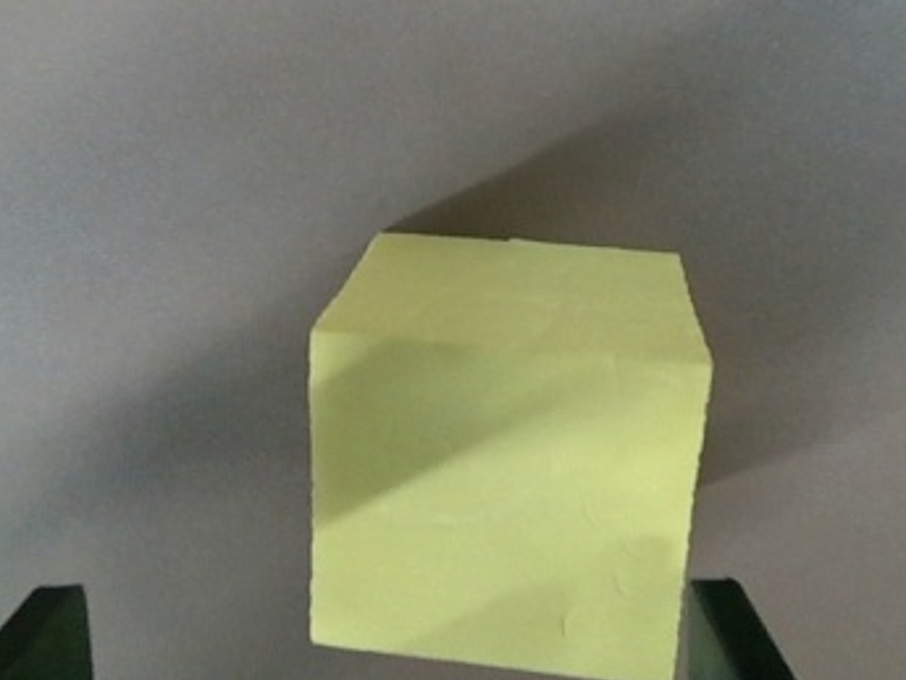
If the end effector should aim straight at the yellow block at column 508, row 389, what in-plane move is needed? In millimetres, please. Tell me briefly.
19 mm right and 33 mm up, roughly.
